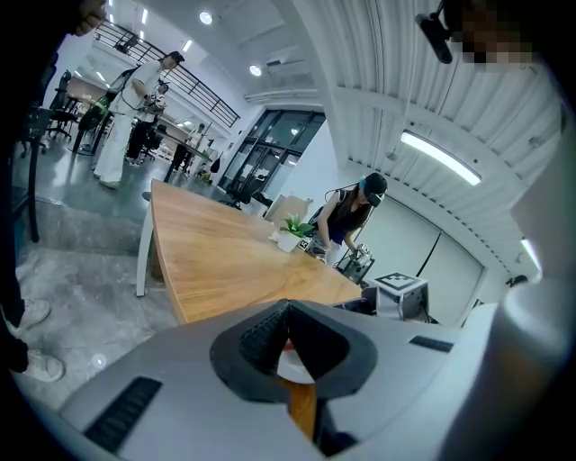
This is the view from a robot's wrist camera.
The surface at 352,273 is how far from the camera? 2.48 meters.
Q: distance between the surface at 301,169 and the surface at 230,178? 3.44 meters.
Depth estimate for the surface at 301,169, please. 3.81 meters.
